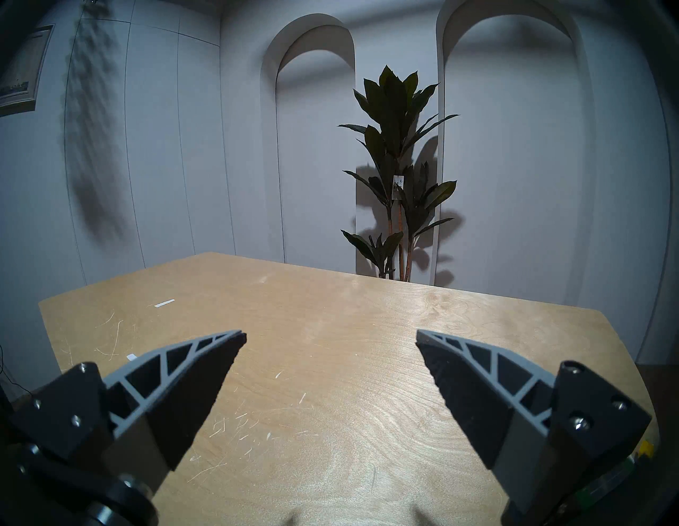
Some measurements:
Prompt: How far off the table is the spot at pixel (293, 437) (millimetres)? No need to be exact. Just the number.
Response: 0

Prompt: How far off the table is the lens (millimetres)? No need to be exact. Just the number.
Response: 224

